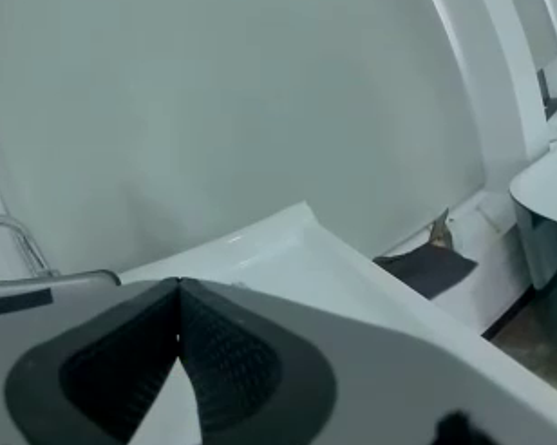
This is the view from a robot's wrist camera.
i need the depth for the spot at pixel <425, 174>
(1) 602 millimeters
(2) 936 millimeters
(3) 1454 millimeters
2
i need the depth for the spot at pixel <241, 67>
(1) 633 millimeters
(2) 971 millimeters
1
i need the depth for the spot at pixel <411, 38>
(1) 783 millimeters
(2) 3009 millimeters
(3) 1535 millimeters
1
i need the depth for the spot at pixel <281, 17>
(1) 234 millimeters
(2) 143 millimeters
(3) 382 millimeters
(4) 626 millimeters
4
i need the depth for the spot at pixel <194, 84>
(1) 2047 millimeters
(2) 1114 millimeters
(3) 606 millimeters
3
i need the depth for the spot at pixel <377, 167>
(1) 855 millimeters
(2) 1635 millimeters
1
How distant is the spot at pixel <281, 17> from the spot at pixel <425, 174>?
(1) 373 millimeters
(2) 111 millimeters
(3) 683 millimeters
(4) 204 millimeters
3
